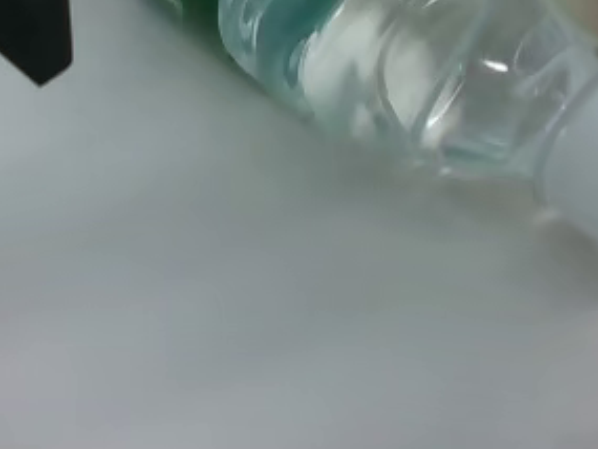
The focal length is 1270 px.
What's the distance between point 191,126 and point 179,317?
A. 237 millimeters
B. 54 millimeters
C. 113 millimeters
B

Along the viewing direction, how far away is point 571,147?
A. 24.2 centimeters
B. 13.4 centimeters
A

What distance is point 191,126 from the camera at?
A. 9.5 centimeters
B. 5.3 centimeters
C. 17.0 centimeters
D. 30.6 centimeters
D

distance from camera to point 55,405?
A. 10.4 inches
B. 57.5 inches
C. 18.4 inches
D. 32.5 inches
A

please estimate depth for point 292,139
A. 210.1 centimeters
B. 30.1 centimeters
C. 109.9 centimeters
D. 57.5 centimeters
B

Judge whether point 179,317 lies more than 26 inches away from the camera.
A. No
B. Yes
A

